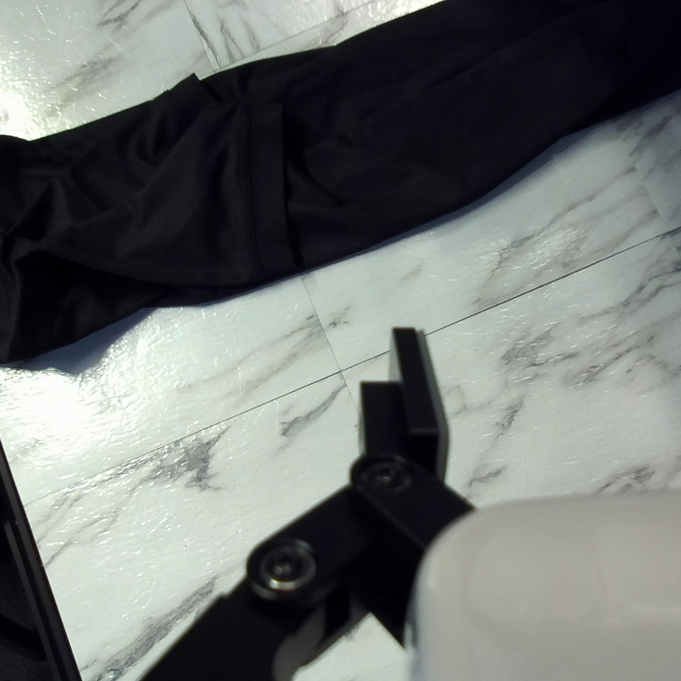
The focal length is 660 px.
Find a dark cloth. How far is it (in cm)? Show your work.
Location: (294, 157)
Edge pixels: (299, 53), (356, 252)
Size in pixels = sqrt((356 - 299)^2 + (252 - 53)^2) = 207 px
Real size: about 19.3 cm
Distance = focal length * real size / size in pixels = 660 * 19.3 / 207 = 61.5 cm
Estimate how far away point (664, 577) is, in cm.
7.0
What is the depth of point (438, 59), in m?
0.599
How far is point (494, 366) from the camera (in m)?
0.570
